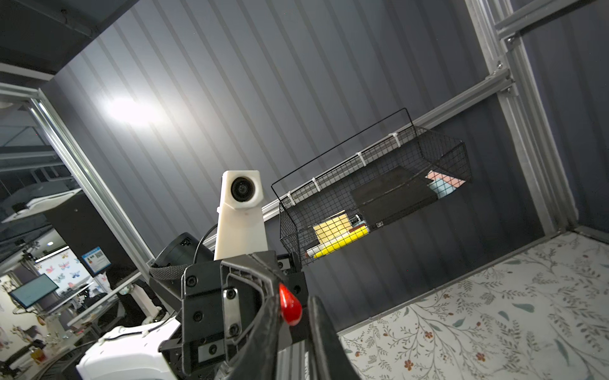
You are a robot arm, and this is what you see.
What is the depth gap between the gripper fingertips and the screw seen at (233, 330), along the approach direction only? That'd be 1.9 centimeters.
In the image, to point at the screw seen at (233, 330), up or down for the end effector? Needs to go down.
does the gripper need to shift right to line up with the screw seen at (233, 330)
(yes/no) No.
